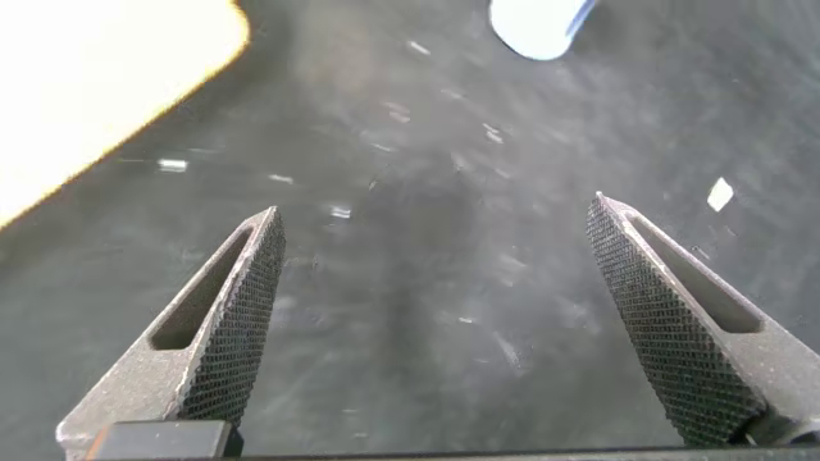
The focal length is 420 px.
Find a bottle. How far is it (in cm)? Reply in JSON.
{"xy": [538, 26], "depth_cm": 24.8}
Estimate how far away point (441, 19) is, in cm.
26.6
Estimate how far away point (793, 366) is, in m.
0.068
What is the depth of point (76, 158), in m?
0.204
